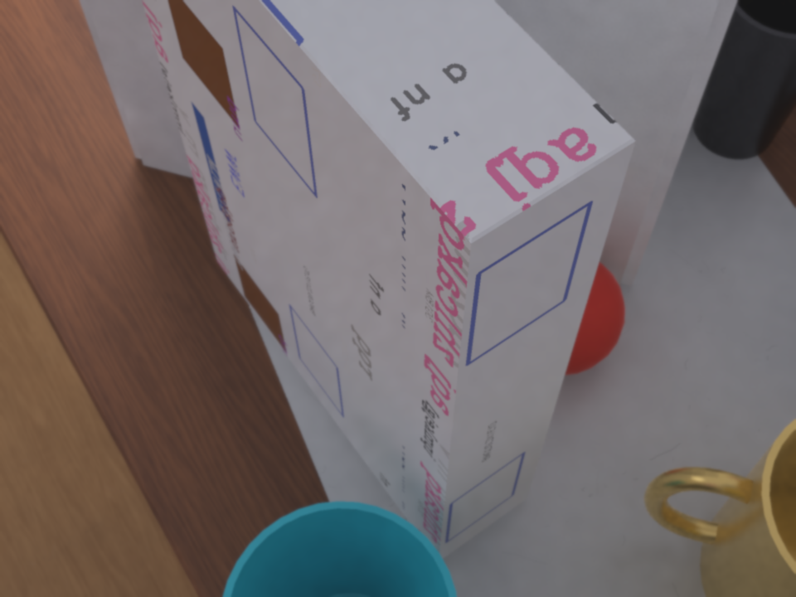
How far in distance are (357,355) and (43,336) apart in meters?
1.082

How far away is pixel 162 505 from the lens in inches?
20.98

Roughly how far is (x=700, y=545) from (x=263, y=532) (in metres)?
0.214

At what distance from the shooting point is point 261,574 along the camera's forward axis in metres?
0.450

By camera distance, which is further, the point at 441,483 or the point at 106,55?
the point at 106,55

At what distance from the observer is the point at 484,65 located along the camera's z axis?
0.295 metres

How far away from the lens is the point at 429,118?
28.6cm

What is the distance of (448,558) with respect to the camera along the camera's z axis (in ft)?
1.705

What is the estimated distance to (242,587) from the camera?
43.7cm

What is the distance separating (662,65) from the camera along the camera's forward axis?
17.24 inches

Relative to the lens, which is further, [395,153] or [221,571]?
[221,571]

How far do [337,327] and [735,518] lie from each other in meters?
0.185

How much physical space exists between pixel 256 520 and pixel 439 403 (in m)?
0.193

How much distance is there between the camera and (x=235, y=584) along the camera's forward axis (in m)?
0.430

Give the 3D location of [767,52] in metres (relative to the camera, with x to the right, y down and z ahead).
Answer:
(0.180, -0.120, 0.540)

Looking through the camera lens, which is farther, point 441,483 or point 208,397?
point 208,397

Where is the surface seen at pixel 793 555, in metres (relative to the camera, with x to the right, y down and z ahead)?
(0.184, 0.119, 0.515)

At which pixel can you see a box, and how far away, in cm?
(403, 222), 30.3 cm
